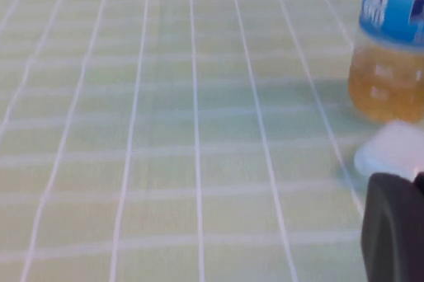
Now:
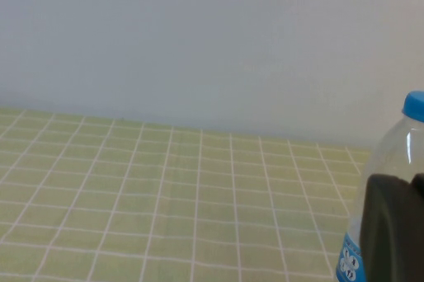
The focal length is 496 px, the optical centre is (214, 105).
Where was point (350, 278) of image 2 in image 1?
[378, 22]
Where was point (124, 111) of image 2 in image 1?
out of view
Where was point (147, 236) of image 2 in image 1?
[139, 39]
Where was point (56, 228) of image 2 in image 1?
[35, 45]
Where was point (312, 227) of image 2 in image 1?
[325, 5]
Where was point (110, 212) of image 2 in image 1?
[94, 22]
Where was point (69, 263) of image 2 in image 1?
[55, 75]
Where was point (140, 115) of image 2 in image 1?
out of view
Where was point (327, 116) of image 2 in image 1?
out of view
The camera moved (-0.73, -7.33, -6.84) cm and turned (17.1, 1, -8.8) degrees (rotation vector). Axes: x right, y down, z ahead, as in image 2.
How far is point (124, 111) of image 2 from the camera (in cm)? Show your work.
In image 1: out of view, so can't triangulate
Estimated depth ≈ 81.3 cm
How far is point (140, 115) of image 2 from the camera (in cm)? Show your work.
In image 1: out of view, so can't triangulate
Estimated depth ≈ 81.5 cm
